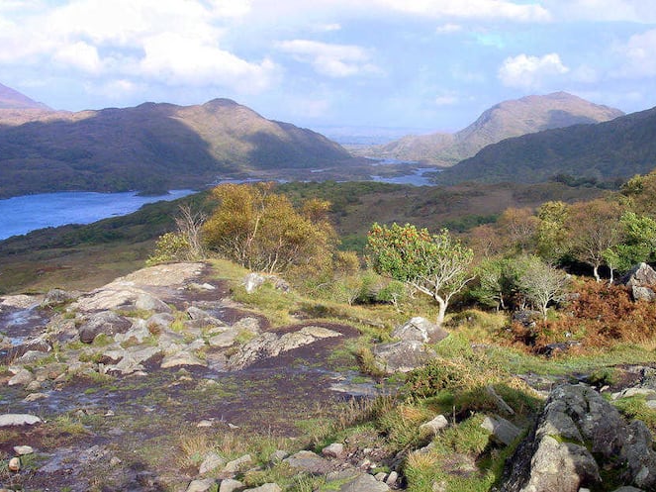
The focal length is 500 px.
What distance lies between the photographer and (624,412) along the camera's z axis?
22.2ft

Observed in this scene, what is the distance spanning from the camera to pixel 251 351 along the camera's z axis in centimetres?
1547

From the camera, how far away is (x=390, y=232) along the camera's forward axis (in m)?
22.1

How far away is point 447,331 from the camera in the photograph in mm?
17098

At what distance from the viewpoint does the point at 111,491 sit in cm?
709

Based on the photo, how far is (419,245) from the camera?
68.2ft

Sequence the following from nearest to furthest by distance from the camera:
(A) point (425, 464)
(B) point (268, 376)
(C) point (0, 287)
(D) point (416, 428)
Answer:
(A) point (425, 464), (D) point (416, 428), (B) point (268, 376), (C) point (0, 287)

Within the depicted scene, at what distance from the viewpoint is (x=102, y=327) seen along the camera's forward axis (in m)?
16.8

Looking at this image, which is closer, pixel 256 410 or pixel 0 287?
pixel 256 410

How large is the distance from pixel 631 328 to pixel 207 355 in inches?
594

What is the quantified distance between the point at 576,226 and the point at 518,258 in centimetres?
733

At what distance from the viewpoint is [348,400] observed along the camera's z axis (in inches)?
439

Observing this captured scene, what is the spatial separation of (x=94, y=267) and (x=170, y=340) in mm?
56942

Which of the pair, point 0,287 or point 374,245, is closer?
point 374,245

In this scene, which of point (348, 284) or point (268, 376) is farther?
point (348, 284)

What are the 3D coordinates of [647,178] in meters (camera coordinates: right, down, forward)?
(26.12, -5.49, 41.32)

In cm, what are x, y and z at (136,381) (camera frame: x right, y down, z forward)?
(-502, 355, 1315)

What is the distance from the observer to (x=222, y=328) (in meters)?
18.4

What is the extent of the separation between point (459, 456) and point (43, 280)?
63.6 metres

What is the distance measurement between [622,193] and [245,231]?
120ft

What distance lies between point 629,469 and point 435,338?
36.7 feet

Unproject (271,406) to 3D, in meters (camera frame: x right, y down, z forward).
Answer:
(-1.24, 3.51, 11.02)

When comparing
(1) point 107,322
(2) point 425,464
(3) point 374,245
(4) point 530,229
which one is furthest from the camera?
(4) point 530,229
